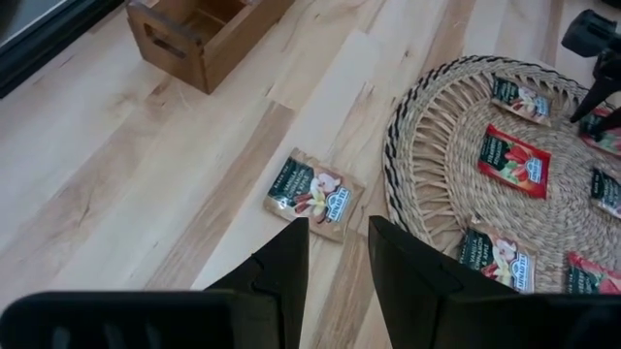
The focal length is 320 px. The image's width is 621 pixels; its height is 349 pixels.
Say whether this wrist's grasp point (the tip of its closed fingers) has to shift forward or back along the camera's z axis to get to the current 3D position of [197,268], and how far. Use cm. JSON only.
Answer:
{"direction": "forward", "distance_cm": 12.1}

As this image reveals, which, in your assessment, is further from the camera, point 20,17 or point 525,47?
point 525,47

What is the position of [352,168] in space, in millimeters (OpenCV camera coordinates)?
(37, -8, 289)

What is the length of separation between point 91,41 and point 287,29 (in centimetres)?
19.3

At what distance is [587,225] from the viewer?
30.4 centimetres

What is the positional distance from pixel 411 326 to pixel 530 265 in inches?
10.34

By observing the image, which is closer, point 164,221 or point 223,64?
point 164,221

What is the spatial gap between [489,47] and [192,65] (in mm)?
361

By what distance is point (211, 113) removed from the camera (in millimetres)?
286

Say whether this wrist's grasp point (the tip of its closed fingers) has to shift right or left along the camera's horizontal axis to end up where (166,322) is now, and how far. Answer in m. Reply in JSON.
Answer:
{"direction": "left", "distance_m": 0.026}

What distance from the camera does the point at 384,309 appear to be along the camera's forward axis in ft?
0.294

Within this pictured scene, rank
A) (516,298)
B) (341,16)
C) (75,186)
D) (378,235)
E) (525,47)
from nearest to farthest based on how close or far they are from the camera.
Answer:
1. (516,298)
2. (378,235)
3. (75,186)
4. (341,16)
5. (525,47)

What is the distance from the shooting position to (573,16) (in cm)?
46.6

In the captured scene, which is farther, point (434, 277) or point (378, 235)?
point (378, 235)

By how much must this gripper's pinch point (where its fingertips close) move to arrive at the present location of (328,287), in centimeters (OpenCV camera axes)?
(0.2, 6.6, 13.2)

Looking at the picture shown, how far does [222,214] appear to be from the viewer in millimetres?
250

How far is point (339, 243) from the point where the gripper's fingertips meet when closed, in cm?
15.3

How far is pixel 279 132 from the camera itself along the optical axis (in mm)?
291

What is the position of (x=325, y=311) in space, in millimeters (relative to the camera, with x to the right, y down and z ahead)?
(10, 101, 234)

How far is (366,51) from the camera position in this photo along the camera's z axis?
13.95 inches

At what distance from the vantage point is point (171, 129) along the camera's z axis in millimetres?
273

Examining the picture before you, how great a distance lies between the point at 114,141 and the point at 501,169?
13.93 inches

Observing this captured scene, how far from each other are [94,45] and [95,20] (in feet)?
0.105

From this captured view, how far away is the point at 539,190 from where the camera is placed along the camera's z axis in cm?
30.3

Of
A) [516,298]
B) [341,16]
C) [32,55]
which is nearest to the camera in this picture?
[516,298]

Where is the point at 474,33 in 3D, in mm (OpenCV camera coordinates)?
(211, -187, 405)

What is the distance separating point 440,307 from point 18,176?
0.303m
